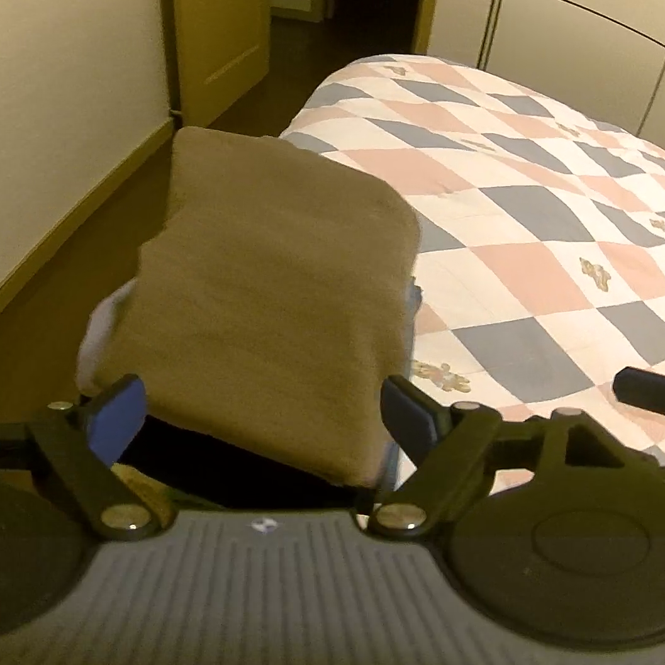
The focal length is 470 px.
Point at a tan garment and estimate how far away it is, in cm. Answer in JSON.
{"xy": [260, 325], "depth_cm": 26.7}
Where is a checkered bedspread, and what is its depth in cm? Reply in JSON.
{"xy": [579, 255], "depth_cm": 67.4}
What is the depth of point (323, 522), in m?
0.06
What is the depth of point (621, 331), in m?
0.60
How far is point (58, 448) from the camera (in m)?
0.08
